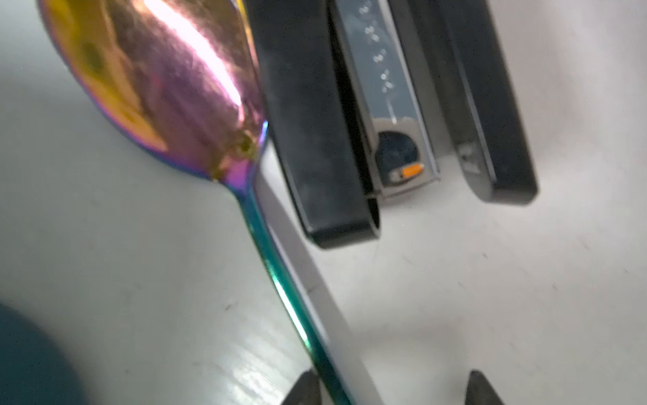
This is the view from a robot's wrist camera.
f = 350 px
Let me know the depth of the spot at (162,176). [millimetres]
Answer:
96 millimetres
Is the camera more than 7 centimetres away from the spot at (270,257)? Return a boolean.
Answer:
true
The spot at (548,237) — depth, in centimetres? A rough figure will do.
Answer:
9 centimetres
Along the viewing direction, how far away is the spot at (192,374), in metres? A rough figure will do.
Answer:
0.10 metres
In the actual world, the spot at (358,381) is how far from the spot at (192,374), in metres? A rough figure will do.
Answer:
0.04 metres
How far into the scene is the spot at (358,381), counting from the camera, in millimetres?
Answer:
96 millimetres
